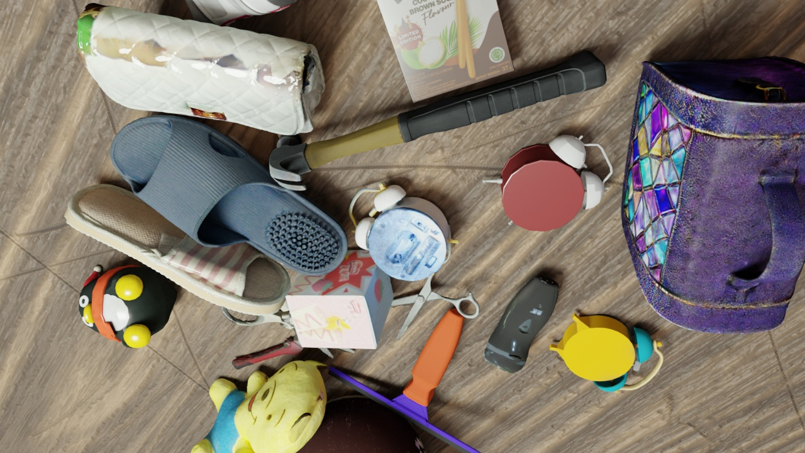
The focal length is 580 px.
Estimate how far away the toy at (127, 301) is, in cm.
71.9
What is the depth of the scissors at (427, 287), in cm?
70.1
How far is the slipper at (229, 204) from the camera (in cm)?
59.0
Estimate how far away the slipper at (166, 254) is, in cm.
65.2
